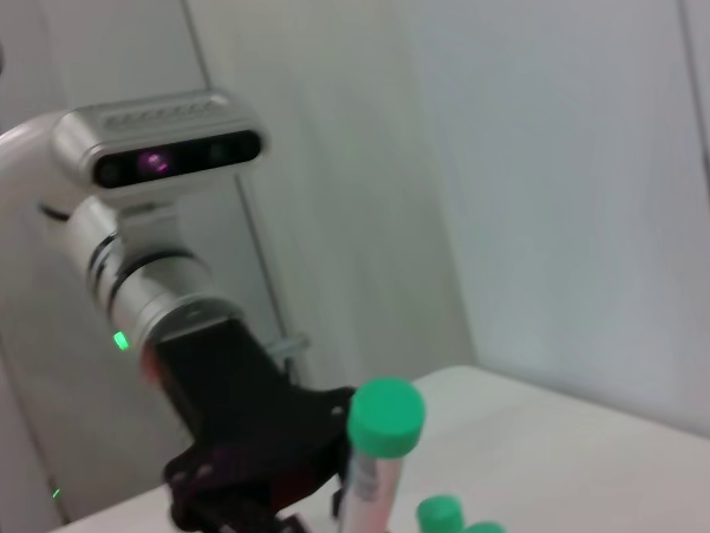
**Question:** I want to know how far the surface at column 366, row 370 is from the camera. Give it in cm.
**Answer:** I'd estimate 138.8 cm.

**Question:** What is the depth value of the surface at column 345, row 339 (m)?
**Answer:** Approximately 1.443 m.

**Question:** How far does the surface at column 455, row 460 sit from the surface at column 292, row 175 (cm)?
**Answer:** 87.9 cm or so.

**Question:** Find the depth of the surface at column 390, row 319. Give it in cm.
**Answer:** Close to 123.3 cm.

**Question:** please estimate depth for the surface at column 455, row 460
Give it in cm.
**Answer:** It's about 66.2 cm away.

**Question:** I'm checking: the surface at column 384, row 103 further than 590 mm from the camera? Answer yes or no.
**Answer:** yes

